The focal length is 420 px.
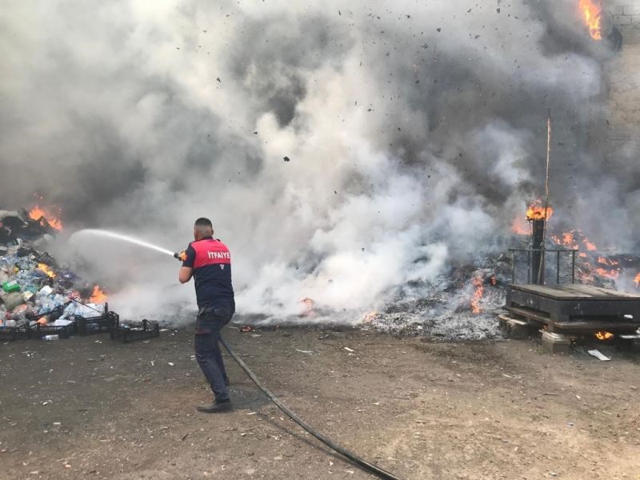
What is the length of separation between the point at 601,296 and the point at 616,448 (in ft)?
10.2

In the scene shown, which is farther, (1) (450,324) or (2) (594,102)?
(2) (594,102)

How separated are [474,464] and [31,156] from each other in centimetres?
1407

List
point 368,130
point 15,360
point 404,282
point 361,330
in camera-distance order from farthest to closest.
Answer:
1. point 368,130
2. point 404,282
3. point 361,330
4. point 15,360

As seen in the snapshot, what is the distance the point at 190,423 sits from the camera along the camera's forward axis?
3.70 meters

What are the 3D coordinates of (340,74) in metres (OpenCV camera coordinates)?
(0.61, -4.93, 12.46)

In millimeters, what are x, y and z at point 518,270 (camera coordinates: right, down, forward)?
(4545, 707, 9633)

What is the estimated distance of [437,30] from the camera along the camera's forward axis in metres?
13.4

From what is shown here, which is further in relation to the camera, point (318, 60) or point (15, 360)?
point (318, 60)

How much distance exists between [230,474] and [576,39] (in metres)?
16.6

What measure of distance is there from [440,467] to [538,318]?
13.1 ft

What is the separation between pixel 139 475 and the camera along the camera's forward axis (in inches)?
115

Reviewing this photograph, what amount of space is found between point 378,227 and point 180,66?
7.69 m

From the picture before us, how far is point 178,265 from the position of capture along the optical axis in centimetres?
1130

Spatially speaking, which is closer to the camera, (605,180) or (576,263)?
(576,263)

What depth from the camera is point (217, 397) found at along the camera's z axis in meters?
3.98

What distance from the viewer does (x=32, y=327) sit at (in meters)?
6.66

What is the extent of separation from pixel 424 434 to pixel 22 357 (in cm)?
534

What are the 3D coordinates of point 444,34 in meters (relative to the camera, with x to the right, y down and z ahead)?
(4.00, -6.60, 13.50)

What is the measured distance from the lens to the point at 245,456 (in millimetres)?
3189

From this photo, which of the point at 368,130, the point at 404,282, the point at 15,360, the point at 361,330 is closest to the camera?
the point at 15,360

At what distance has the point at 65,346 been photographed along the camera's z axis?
20.3 feet

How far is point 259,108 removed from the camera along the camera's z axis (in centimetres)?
1277
